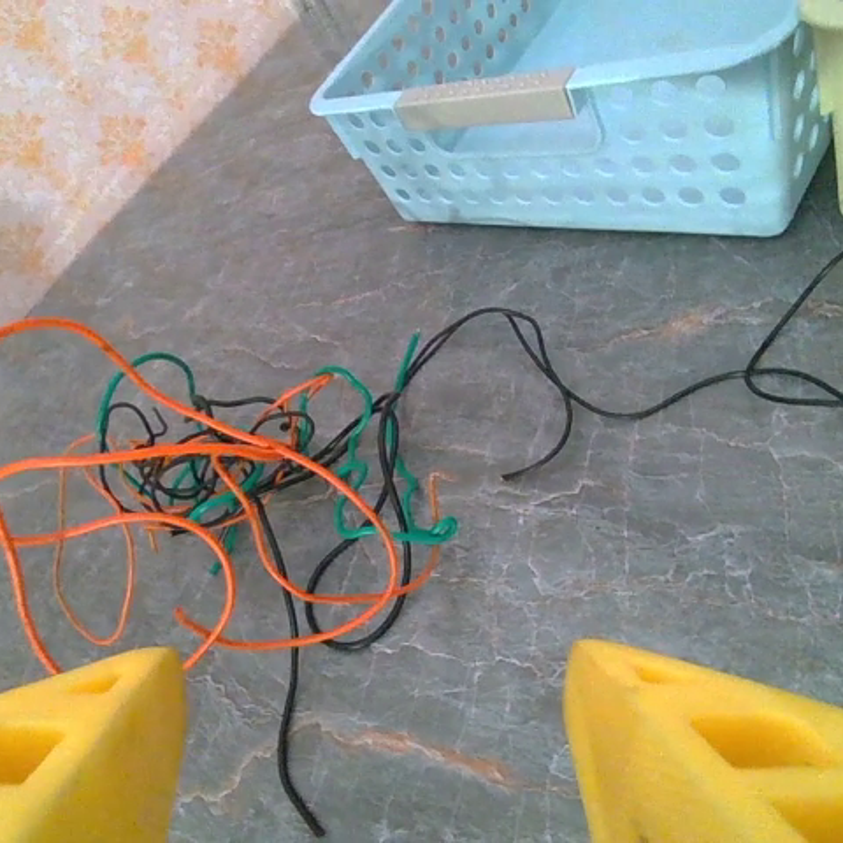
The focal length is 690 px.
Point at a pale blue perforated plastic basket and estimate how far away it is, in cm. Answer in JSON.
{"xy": [655, 115], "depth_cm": 22.7}
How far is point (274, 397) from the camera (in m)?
0.350
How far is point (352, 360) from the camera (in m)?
0.337
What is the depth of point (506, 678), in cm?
21.0
